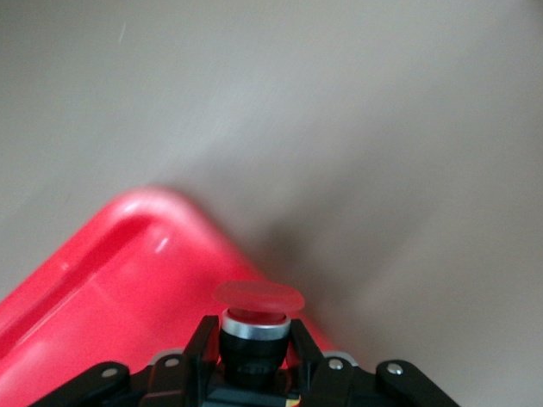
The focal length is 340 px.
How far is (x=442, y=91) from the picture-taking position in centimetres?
23.9

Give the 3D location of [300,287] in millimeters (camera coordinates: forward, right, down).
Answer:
(242, 21, 61)

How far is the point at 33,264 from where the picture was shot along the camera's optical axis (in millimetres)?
223

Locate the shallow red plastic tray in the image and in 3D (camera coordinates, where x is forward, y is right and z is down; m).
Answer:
[108, 282], at (0.226, -0.111, 0.054)

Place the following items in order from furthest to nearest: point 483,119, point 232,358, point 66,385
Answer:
point 483,119 → point 232,358 → point 66,385

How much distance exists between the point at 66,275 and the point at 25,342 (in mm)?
69

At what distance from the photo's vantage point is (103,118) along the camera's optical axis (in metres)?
0.219

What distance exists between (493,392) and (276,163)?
0.840 feet

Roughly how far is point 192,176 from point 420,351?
8.58 inches

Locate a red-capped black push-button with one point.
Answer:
(257,310)

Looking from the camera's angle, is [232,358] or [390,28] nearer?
[232,358]

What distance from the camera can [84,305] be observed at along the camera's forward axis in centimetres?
22.6

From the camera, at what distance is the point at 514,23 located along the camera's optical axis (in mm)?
239

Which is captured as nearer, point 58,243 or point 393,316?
point 58,243

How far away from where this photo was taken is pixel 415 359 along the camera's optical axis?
10.09 inches

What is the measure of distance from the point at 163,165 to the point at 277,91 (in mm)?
92

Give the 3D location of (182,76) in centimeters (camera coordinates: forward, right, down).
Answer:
(22.1, -5.9, -8.4)

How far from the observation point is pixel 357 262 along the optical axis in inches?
9.63

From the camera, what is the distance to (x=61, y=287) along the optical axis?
0.208 metres
